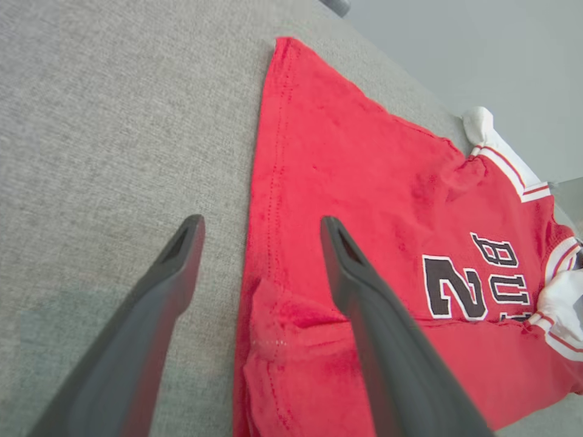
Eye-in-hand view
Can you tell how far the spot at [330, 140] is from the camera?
19.7 cm
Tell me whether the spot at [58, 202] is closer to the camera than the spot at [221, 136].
yes
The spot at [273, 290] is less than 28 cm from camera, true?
yes
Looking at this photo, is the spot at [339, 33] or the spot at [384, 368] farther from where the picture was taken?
the spot at [339, 33]
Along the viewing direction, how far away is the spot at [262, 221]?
15.2 cm
